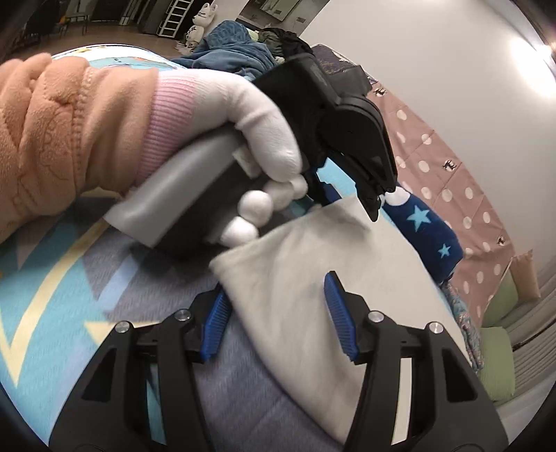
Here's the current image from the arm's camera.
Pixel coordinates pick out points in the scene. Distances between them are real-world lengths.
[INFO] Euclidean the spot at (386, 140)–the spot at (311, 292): 11.0 cm
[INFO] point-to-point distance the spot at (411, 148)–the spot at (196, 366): 122.3 cm
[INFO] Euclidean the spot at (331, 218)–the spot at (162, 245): 14.1 cm
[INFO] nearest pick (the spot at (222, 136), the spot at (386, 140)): the spot at (222, 136)
